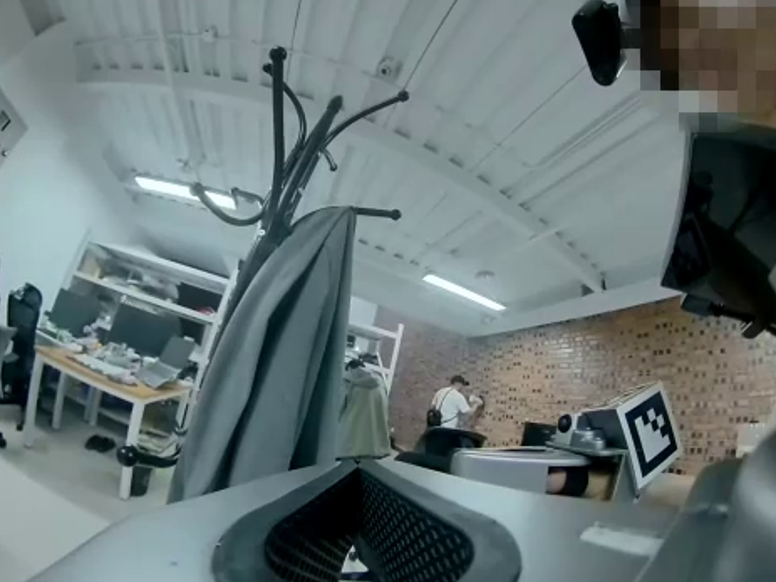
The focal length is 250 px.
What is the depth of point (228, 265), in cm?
373.1
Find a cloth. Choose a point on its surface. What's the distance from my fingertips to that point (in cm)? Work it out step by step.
Where the fingertips would meet: pixel (369, 443), depth: about 11.0 cm
Cloth: pixel (269, 405), depth: about 19.8 cm
Forward = object depth - fingertip depth = 19.8 - 11.0 = 8.8 cm
Right of the fingertips: about -7.7 cm
Down from the fingertips: about 1.1 cm
Distance = sqrt(forward^2 + right^2 + down^2) = sqrt(8.8^2 + (-7.7)^2 + 1.1^2) = 11.7 cm
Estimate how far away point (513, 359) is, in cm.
302.0
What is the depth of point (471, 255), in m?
2.60
